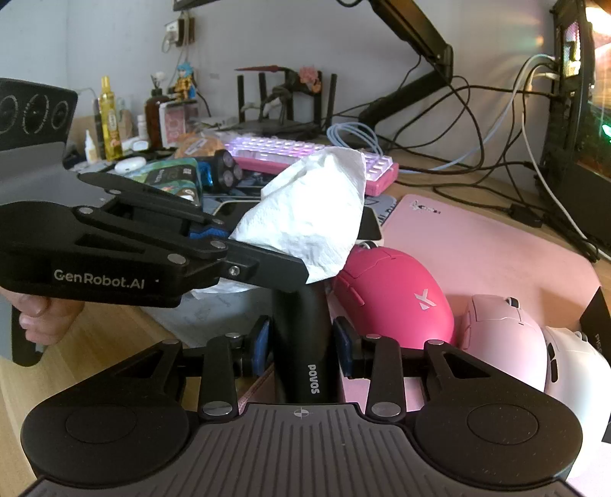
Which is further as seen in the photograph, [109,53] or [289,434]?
[109,53]

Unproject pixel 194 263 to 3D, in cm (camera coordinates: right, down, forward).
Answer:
(-3.9, 0.2, 9.9)

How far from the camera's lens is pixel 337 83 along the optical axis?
0.58 meters

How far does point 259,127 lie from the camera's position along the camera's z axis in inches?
24.47

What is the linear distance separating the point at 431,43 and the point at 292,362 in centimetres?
55.6

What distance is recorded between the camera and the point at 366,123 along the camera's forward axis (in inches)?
22.38

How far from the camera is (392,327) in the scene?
0.14 metres

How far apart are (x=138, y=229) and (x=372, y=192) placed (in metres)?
0.29

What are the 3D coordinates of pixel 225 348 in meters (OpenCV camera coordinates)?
(-0.023, 0.028, 0.082)

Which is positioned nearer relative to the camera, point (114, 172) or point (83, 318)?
point (83, 318)

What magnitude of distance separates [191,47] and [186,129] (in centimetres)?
43.1

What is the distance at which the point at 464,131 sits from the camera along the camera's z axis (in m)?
0.49

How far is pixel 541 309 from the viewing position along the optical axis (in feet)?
0.58

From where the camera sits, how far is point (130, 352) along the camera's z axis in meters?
0.15

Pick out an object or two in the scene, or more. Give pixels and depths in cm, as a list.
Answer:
- bench (107,340): 15.3 cm
- bright pink mouse (393,298): 14.7 cm
- white tissue (309,221): 12.7 cm
- black container (303,345): 10.8 cm

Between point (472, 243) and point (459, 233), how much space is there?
20mm

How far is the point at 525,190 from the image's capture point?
44.5 cm

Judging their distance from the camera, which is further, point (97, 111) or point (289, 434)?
point (97, 111)
